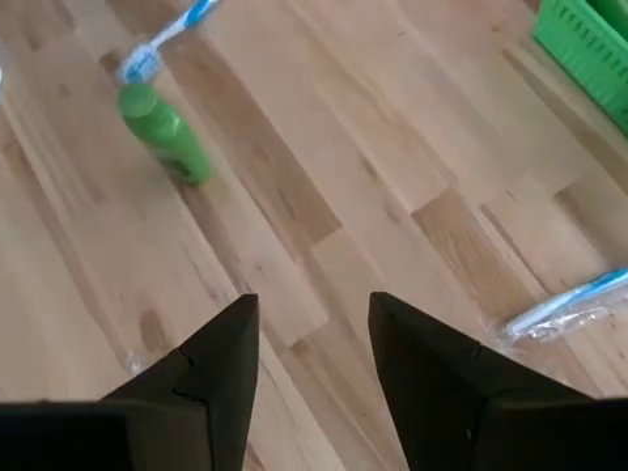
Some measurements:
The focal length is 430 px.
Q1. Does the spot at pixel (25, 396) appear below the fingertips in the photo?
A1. Yes.

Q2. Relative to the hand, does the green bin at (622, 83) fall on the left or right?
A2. Right, as far as I can tell.

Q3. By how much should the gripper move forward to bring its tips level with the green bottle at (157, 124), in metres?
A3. The green bottle at (157, 124) is 0.148 m ahead.

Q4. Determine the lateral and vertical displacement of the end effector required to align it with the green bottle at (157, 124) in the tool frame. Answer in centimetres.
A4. Shift 8.0 cm left and 3.0 cm up.

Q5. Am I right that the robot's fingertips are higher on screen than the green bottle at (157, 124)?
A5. No.

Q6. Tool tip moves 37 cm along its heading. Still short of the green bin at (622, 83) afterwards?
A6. no

